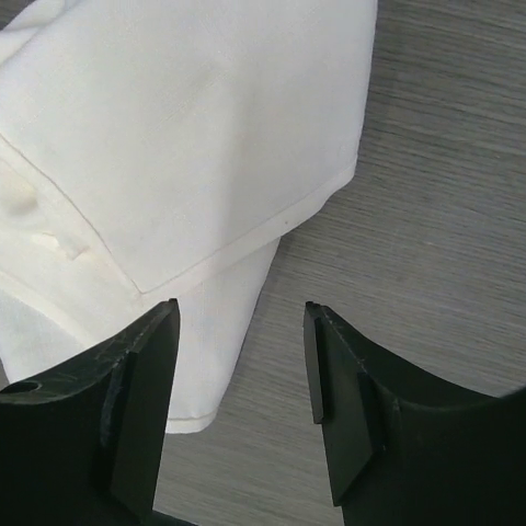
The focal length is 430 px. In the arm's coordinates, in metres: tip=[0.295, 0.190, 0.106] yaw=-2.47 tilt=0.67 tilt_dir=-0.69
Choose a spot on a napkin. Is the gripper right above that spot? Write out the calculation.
Napkin: at (172, 143)
Spot straight below the gripper: (269, 264)
Gap right in the image ≈ -0.043 m
Gap up in the image ≈ 0.061 m
Image right, in the arm's axes = (cos(yaw), sin(yaw)) = (cos(-2.47), sin(-2.47)) = (-0.783, -0.622)
Image up, in the arm's axes = (-sin(yaw), cos(yaw)) = (0.622, -0.783)
Move = gap right * image right + gap up * image up = -0.043 * (-0.783, -0.622) + 0.061 * (0.622, -0.783) = (0.072, -0.021) m
Target = tip + move = (0.295, 0.190) + (0.072, -0.021) = (0.367, 0.169) m
Distance to move = sqrt(0.072^2 + (-0.021)^2) = 0.075 m
Lined up (within 0.02 m)? 0.075 >= 0.02, so no
